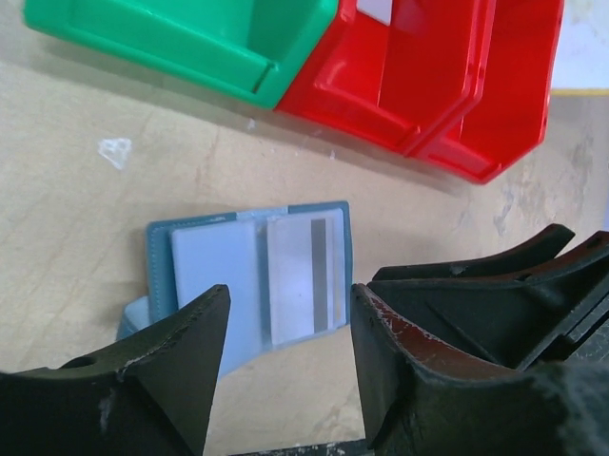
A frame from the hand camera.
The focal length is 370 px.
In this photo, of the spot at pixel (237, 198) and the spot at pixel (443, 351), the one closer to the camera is the spot at pixel (443, 351).
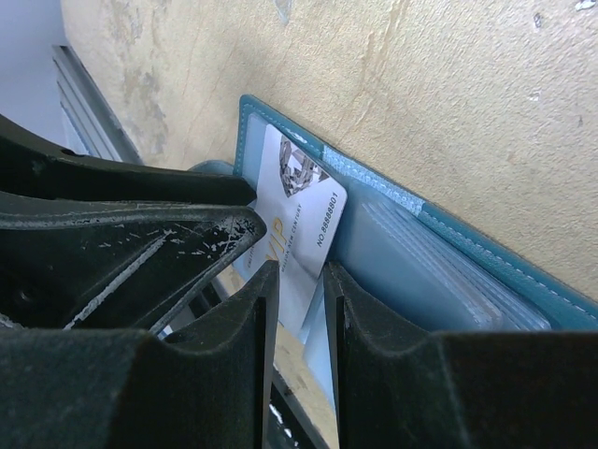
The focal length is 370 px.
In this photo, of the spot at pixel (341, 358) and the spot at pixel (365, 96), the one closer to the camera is the spot at pixel (341, 358).
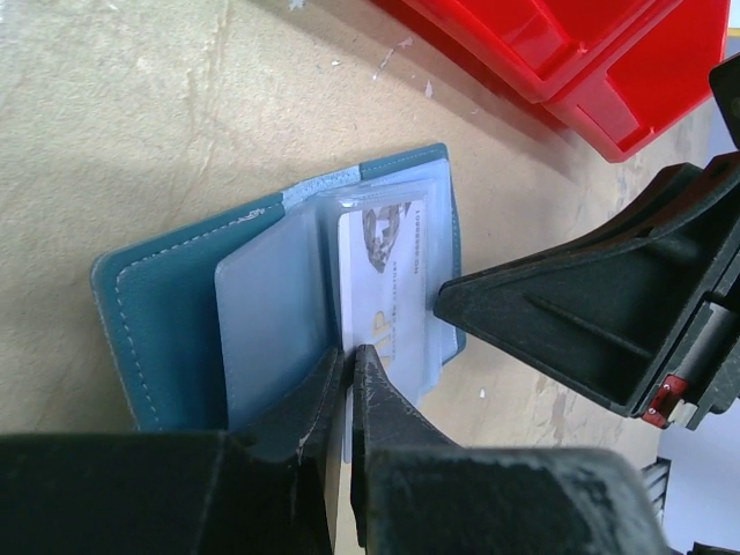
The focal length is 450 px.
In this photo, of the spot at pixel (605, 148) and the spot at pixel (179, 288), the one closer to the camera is the spot at pixel (179, 288).
